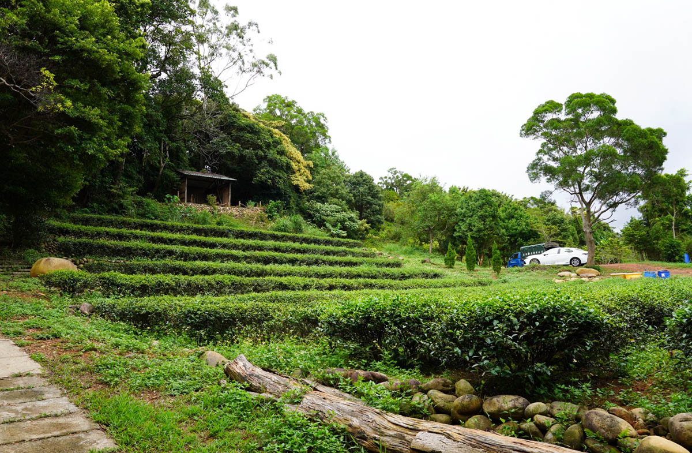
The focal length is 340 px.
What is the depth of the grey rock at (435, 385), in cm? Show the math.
Endpoints: (421, 384), (454, 386)
Physical size ≈ 32.2 cm
Apparent size = sqrt((454 - 421)^2 + (386 - 384)^2) = 33 px
Distance from the camera = focal length * physical size / apparent size = 340 * 32.2 / 33 = 331.8 cm
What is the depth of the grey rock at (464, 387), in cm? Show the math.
Endpoints: (454, 389), (474, 389)
Physical size ≈ 19.3 cm
Apparent size = 474 - 454 = 20 px
Distance from the camera = focal length * physical size / apparent size = 340 * 19.3 / 20 = 328.1 cm
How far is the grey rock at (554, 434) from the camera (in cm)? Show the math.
Endpoints: (555, 423), (555, 444)
Physical size ≈ 15.3 cm
Apparent size = 444 - 423 = 21 px
Distance from the camera = focal length * physical size / apparent size = 340 * 15.3 / 21 = 247.7 cm
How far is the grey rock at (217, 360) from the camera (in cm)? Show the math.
Endpoints: (203, 353), (225, 364)
Physical size ≈ 31.1 cm
Apparent size = sqrt((225 - 203)^2 + (364 - 353)^2) = 25 px
Distance from the camera = focal length * physical size / apparent size = 340 * 31.1 / 25 = 423.0 cm
